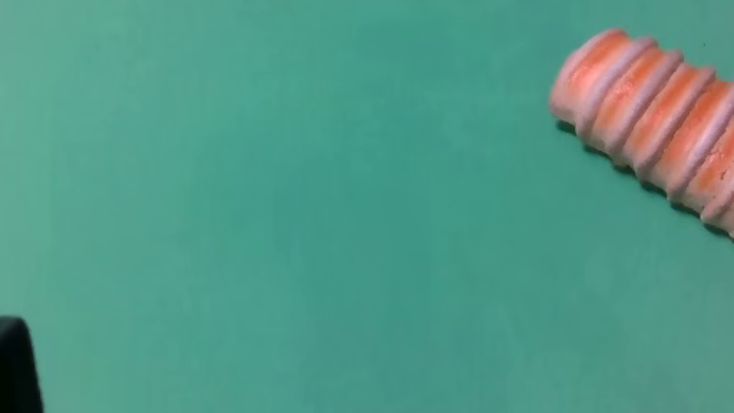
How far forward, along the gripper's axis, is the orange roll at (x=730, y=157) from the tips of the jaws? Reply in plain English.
The fingertips would draw even with the orange roll at (x=730, y=157) after a forward move of 233 mm.

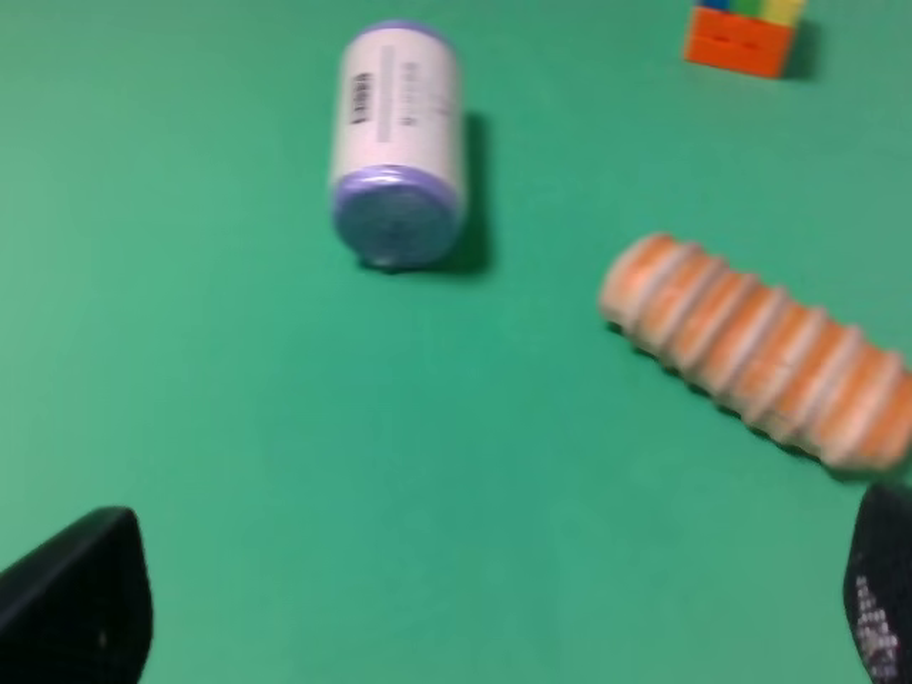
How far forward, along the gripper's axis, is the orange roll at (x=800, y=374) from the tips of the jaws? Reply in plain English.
The fingertips would draw even with the orange roll at (x=800, y=374) after a forward move of 231 mm.

